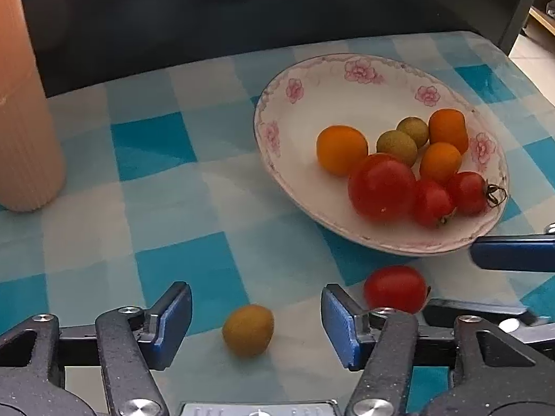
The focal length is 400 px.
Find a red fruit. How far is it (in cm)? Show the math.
Location: (382, 185)
Edge pixels: (376, 221), (385, 154)
Size in the image = √((385 - 376)² + (221 - 154)²) = 68 px
Real size ≈ 4.0 cm
Distance from the camera = focal length · real size / size in the image = 400 · 4.0 / 68 = 23.5 cm
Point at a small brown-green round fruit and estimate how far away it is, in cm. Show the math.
Location: (249, 327)
Edge pixels: (248, 304), (248, 357)
Size in the image = 357 - 304 = 53 px
Real size ≈ 2.7 cm
Distance from the camera = focal length · real size / size in the image = 400 · 2.7 / 53 = 20.4 cm
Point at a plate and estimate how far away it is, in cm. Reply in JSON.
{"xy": [364, 92], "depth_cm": 31.0}
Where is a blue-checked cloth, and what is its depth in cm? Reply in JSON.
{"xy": [167, 195], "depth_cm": 25.3}
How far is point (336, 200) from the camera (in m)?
0.249
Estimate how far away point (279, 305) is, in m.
0.216
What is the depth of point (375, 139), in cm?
28.7
